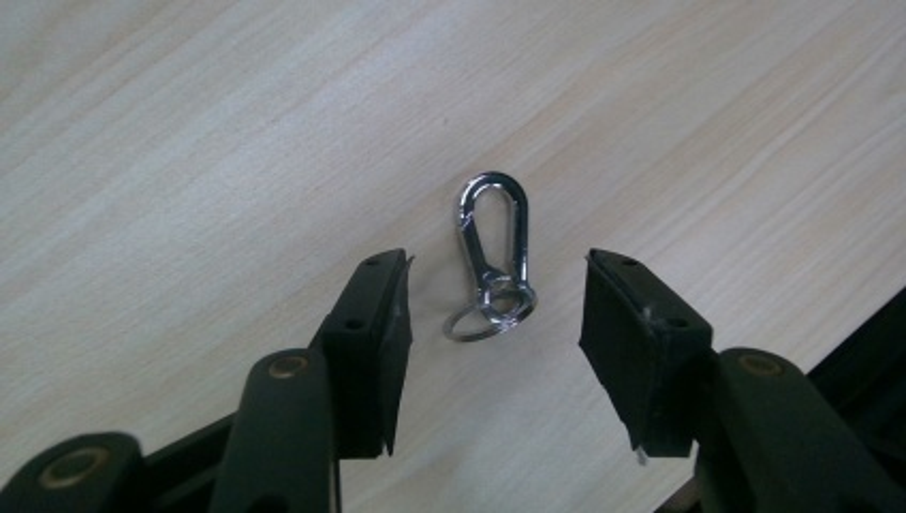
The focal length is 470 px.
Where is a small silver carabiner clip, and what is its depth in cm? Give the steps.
Pixel: (501, 287)
Edge pixels: (487, 336), (507, 177)
Span in pixels = sqrt((507 - 487)**2 + (336 - 177)**2) = 160 px
Physical span ~ 5.3 cm
Depth = focal length * physical span / span in pixels = 470 * 5.3 / 160 = 15.6 cm
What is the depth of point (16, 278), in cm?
12.6
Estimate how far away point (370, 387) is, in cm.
7.6
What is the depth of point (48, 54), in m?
0.12
